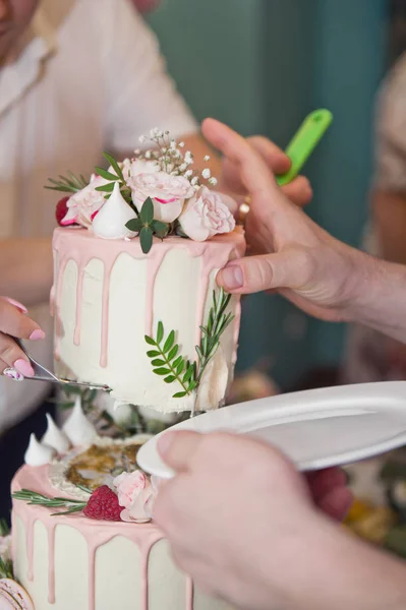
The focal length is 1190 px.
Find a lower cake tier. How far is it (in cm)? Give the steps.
Position in the image: (94, 559)
Endpoints: (12, 527), (228, 608)
Size in the image = √((228 − 12)² + (608 − 527)²) = 231 px
True size ≈ 17.3 cm
Distance from the camera = focal length × true size / size in the image = 1190 × 17.3 / 231 = 89.1 cm
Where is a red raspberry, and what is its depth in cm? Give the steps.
Position in the image: (103, 505)
Endpoints: (91, 497), (119, 514)
Size in the image = √((119 − 91)² + (514 − 497)²) = 33 px
True size ≈ 2.5 cm
Distance from the camera = focal length × true size / size in the image = 1190 × 2.5 / 33 = 90.2 cm
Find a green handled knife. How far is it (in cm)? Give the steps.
Position in the image: (305, 142)
Endpoints: (280, 185), (325, 110)
Size in the image = √((325 − 280)² + (185 − 110)²) = 87 px
True size ≈ 8.2 cm
Distance from the camera = focal length × true size / size in the image = 1190 × 8.2 / 87 = 112.2 cm
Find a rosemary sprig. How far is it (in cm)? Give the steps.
Position in the image: (213, 329)
Endpoints: (197, 383), (225, 293)
Size in the image = √((225 − 197)² + (383 − 293)²) = 94 px
True size ≈ 7.3 cm
Distance from the camera = focal length × true size / size in the image = 1190 × 7.3 / 94 = 92.4 cm
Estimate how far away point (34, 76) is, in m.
1.30
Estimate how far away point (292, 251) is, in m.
0.99
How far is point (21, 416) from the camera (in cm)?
131.1
